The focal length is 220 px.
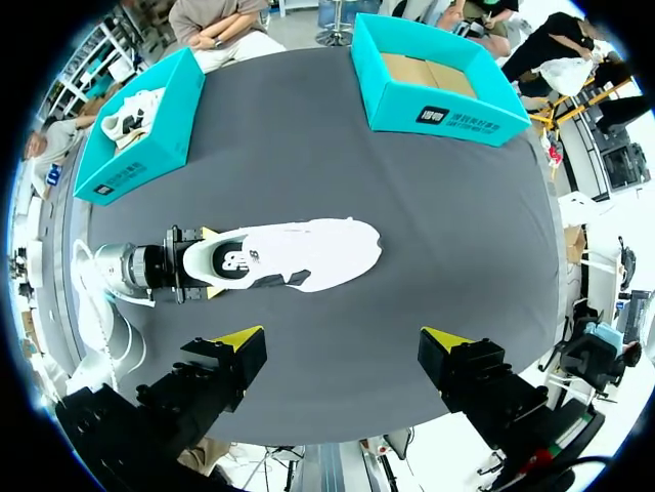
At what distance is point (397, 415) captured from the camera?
36.2 cm

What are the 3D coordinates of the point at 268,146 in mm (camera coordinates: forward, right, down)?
(359, -144, -203)

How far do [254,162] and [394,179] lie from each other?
266 millimetres

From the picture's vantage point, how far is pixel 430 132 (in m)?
0.381

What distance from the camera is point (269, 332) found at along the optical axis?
0.347m

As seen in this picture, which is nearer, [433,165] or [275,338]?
[275,338]

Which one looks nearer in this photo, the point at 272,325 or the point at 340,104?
the point at 272,325

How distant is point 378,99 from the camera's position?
0.967 feet

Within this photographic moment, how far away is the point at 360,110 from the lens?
14.90 inches

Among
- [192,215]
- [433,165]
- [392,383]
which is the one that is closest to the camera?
[192,215]

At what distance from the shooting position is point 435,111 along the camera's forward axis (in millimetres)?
307

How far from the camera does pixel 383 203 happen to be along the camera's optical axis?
375 mm

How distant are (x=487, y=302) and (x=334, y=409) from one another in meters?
0.398

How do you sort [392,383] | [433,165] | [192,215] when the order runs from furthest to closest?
[433,165], [392,383], [192,215]

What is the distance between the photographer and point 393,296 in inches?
14.58

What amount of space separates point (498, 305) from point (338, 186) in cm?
44.4

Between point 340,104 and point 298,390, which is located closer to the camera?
point 298,390

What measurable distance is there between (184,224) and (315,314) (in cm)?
31.1

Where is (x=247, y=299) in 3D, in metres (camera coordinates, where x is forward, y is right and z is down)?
(0.346, -0.170, 0.084)

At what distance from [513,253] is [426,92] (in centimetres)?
40.9

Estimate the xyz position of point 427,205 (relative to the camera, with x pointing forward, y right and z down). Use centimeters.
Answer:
(38.3, 15.9, -8.9)

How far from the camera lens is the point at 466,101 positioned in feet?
0.874

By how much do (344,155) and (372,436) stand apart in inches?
23.71
